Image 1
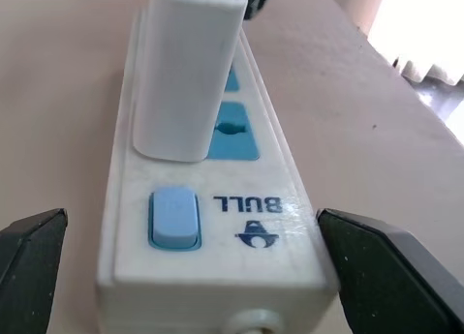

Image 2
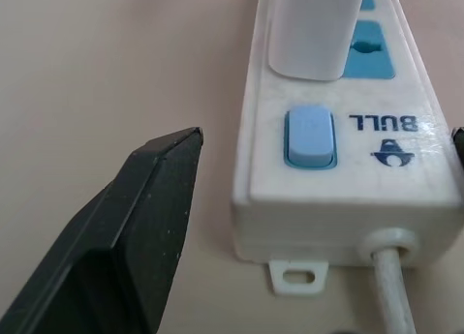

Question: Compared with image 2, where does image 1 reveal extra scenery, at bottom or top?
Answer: top

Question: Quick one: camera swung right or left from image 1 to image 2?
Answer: left

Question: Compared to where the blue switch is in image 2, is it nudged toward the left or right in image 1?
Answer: left

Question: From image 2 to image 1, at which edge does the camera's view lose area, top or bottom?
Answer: bottom

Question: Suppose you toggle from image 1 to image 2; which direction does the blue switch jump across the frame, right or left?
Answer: right

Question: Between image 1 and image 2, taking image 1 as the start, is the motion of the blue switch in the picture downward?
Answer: no

